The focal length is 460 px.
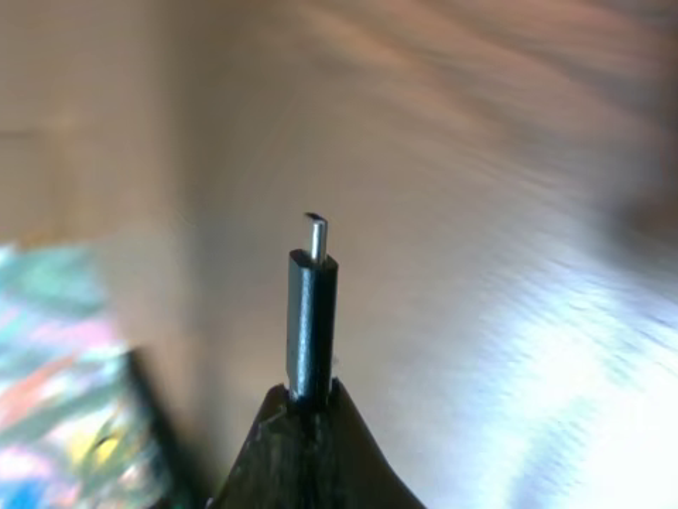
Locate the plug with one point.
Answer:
[310, 318]

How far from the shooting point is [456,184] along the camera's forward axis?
137 mm

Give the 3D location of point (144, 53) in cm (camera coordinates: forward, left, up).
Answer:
(30.3, 13.4, 13.9)

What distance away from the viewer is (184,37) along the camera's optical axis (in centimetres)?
25.2

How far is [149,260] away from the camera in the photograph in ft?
1.305

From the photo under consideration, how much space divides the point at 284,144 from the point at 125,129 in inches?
9.57

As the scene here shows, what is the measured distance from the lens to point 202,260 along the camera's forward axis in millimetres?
299

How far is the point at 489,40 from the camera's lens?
12.0 centimetres

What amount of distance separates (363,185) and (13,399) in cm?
103.5

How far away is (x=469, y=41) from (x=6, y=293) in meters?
0.892

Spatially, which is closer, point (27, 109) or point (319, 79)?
point (319, 79)

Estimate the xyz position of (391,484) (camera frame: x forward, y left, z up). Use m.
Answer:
(0.059, -0.007, -0.029)

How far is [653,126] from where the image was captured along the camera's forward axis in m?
0.098

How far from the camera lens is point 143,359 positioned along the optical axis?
19.33 inches

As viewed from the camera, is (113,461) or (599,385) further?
(113,461)

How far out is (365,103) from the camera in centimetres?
15.7

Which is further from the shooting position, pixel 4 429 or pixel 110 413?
pixel 110 413

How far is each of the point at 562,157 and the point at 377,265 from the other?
7.3 cm
